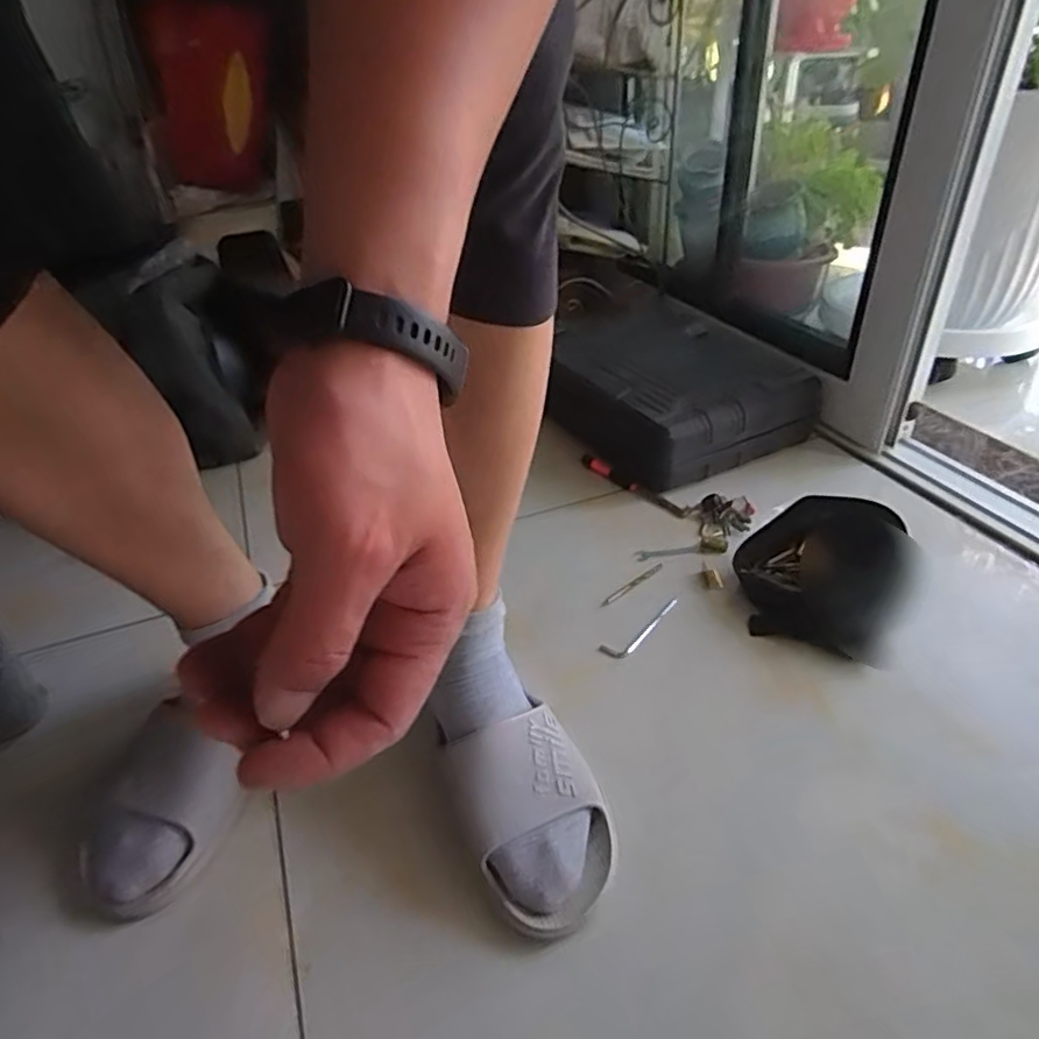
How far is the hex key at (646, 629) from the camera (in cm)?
70.0
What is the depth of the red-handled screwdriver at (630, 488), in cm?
91.7
